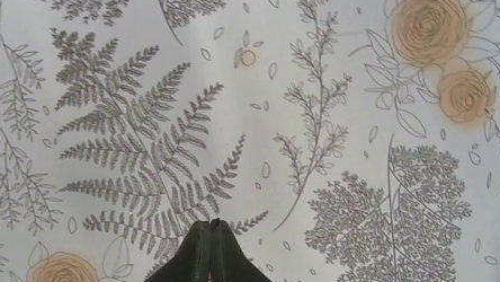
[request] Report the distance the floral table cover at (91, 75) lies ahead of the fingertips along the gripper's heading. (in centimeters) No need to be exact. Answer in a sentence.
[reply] Looking down the gripper's axis, the fingertips are behind the floral table cover by 10 cm.
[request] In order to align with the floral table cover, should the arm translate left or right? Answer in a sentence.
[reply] Measured against the claw, the floral table cover lies left.
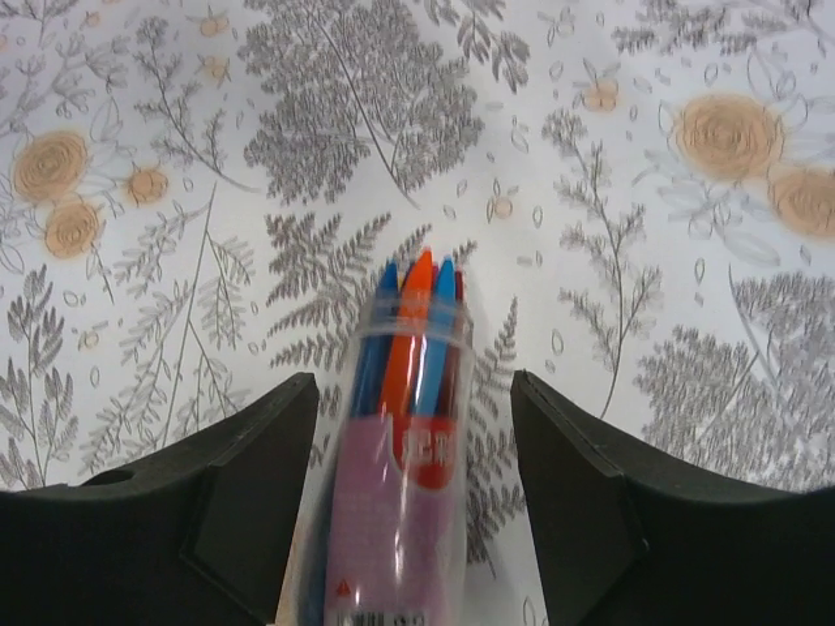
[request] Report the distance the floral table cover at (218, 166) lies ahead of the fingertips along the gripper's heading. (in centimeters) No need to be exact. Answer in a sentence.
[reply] Looking down the gripper's axis, the fingertips are behind the floral table cover by 12 cm.
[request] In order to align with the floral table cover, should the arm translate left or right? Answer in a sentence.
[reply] Measured against the claw, the floral table cover lies left.
